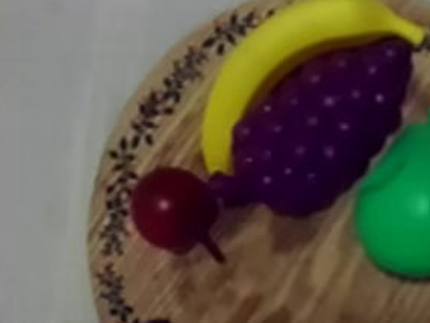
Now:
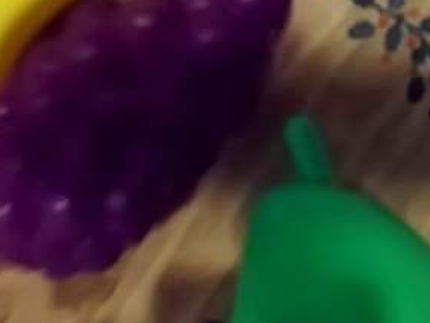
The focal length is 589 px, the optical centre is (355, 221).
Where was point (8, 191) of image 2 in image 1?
[271, 143]
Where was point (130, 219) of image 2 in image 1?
[335, 163]
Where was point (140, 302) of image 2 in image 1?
[332, 243]
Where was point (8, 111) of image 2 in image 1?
[271, 108]
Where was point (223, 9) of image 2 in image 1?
[378, 58]
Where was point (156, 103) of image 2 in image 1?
[350, 100]
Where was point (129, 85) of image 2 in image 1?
[336, 92]
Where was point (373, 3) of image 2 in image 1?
out of view
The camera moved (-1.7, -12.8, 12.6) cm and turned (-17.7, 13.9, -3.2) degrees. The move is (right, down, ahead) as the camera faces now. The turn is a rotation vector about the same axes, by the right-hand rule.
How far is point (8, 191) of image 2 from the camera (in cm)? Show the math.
Same point in image 1: (271, 143)
Lens distortion: too large to triangulate
Depth ≈ 13.7 cm
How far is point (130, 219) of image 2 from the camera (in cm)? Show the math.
Same point in image 1: (335, 163)
Lens distortion: too large to triangulate
Depth ≈ 15.6 cm
